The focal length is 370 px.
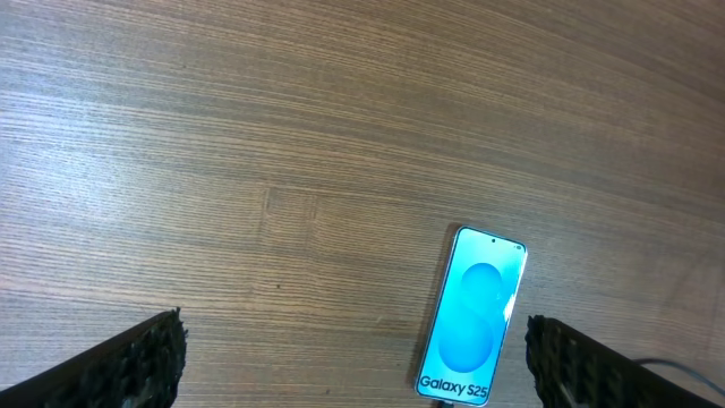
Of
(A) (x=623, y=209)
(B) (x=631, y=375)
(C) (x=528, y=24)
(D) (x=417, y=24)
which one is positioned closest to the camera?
(B) (x=631, y=375)

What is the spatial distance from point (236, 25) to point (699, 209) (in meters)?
0.490

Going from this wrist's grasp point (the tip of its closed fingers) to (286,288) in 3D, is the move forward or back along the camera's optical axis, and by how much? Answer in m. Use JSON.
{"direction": "forward", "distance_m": 0.188}

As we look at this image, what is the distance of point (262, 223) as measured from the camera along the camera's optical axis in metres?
0.279

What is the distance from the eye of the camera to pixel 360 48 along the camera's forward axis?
11.74 inches

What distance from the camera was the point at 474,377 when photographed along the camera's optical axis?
31.3 cm

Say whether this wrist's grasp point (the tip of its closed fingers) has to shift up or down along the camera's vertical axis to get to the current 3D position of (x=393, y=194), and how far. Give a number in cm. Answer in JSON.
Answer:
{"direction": "up", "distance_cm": 4.3}

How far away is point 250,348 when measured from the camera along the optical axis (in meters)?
0.277

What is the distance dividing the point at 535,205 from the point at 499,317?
10.8 cm

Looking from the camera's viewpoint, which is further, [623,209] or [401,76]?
[623,209]

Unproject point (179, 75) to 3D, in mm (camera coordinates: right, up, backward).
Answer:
(-134, 95, -265)

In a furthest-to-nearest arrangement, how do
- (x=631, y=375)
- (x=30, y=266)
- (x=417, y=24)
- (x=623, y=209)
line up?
(x=623, y=209), (x=417, y=24), (x=30, y=266), (x=631, y=375)

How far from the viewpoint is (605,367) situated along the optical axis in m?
0.070

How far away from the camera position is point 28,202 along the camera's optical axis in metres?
0.243

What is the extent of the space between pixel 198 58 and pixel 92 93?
0.075 metres

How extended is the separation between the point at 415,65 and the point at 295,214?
160 mm

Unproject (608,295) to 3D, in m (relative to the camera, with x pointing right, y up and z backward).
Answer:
(0.242, -0.089, -0.359)

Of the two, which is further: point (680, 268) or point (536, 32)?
point (680, 268)

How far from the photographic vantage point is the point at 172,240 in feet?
0.866

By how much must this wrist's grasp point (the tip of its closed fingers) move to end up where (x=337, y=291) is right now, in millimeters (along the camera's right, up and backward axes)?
(-20, -35, -198)

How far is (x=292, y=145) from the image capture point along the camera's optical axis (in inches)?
11.23

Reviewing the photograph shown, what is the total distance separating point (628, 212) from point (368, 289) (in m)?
0.276

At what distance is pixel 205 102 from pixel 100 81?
7.0 cm

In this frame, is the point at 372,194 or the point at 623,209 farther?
the point at 623,209

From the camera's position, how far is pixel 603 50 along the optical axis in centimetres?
35.7

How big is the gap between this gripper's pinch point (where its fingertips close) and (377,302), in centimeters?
21.1

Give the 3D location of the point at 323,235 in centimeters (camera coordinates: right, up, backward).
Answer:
(-3.2, -2.4, -29.1)
